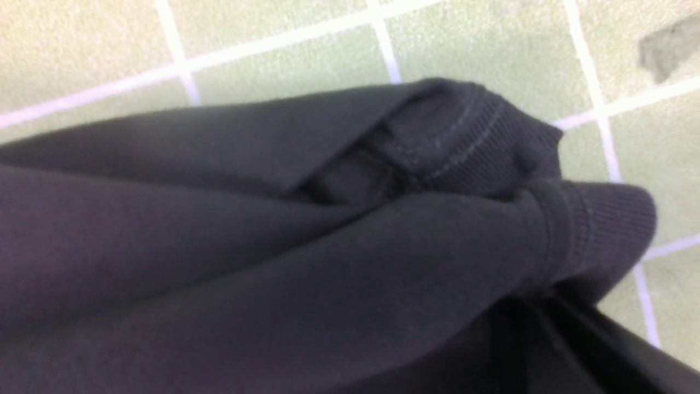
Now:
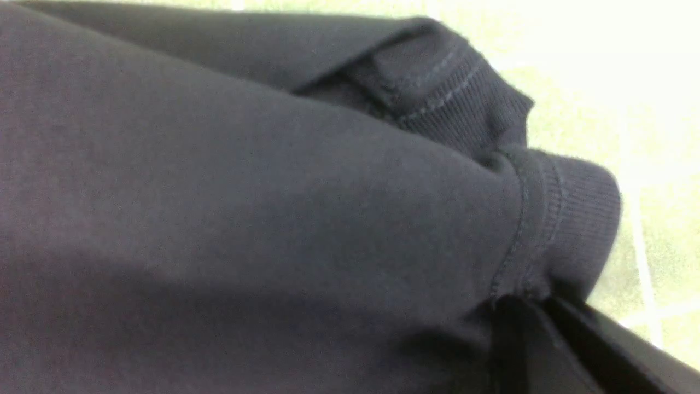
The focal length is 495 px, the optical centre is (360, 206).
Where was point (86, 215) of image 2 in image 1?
out of view
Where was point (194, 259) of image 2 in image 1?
out of view
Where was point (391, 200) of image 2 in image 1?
out of view
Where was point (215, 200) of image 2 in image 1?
out of view
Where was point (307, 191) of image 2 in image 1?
out of view
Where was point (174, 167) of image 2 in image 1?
out of view
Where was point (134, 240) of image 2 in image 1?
out of view
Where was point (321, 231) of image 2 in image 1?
out of view
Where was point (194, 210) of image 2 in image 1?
out of view
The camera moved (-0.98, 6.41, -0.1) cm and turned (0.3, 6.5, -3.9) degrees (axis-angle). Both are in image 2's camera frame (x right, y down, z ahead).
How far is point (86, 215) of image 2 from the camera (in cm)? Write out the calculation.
Match in image 1: out of view, so can't triangulate
Estimated depth ≈ 10.4 cm
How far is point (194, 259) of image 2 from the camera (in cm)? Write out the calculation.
Match in image 1: out of view, so can't triangulate
Estimated depth ≈ 10.6 cm
